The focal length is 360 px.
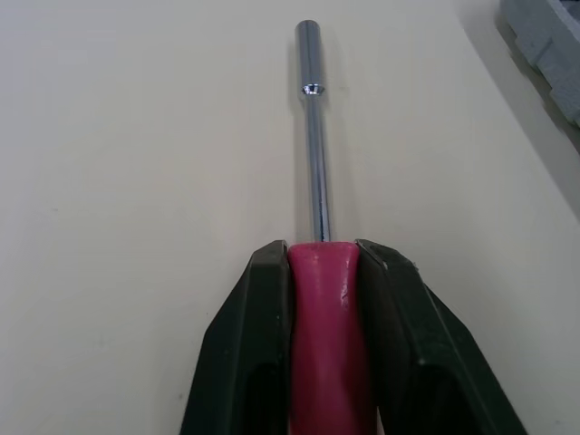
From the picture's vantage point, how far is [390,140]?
4.67 inches

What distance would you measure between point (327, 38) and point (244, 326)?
0.118 meters

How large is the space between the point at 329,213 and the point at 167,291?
51 millimetres

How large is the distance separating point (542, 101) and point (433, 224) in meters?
0.064

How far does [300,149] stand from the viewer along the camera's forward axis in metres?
0.117

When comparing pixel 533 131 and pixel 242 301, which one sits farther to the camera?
pixel 533 131

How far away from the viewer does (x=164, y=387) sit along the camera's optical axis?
0.090 metres

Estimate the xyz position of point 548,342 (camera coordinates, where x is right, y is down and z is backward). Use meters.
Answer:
(0.068, 0.032, -0.093)

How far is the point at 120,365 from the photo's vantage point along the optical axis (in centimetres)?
9.2

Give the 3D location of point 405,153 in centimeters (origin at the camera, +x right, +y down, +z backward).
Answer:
(3.7, -2.1, -11.6)

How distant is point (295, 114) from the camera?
0.123 meters

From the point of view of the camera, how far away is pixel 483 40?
135mm

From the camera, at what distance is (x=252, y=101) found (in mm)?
125

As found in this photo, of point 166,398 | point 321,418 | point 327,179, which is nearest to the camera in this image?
point 321,418

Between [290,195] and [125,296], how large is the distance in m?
0.056

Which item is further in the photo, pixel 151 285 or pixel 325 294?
pixel 151 285

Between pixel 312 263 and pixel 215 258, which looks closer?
pixel 312 263

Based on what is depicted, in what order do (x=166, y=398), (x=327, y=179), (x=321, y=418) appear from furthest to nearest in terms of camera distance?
1. (x=327, y=179)
2. (x=166, y=398)
3. (x=321, y=418)

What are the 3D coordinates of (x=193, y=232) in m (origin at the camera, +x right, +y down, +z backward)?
(-0.029, 0.004, -0.107)

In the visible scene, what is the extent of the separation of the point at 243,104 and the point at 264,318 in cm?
8.5

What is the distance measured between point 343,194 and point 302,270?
3.7 centimetres

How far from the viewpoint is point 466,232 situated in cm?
10.6

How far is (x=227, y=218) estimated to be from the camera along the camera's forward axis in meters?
0.108
